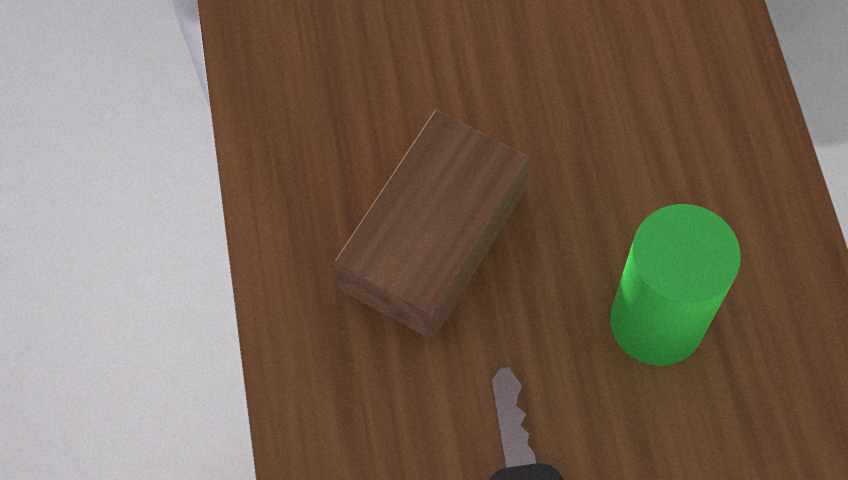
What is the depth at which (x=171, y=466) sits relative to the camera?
968 millimetres

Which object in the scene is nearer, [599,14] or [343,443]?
[343,443]

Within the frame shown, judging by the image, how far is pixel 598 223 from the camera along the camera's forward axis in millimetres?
382

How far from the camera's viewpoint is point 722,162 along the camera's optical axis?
0.390 meters

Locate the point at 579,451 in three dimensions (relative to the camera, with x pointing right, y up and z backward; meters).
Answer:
(0.043, -0.059, -0.355)

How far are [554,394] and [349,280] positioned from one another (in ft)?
0.217

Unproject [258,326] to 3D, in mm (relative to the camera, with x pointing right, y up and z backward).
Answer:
(-48, -25, -372)

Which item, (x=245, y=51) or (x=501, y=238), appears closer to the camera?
(x=501, y=238)

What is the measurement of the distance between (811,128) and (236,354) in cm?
50.9

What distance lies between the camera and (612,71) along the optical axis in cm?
40.3

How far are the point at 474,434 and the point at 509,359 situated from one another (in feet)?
0.079

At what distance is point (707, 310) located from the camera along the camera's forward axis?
0.327 meters

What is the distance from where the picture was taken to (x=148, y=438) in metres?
0.977

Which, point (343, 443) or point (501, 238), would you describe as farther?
point (501, 238)

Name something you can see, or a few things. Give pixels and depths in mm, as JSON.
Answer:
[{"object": "block", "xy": [432, 224], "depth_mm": 359}]

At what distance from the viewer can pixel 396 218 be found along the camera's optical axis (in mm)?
360

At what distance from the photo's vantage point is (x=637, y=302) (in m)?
0.334

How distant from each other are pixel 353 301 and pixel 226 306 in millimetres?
659
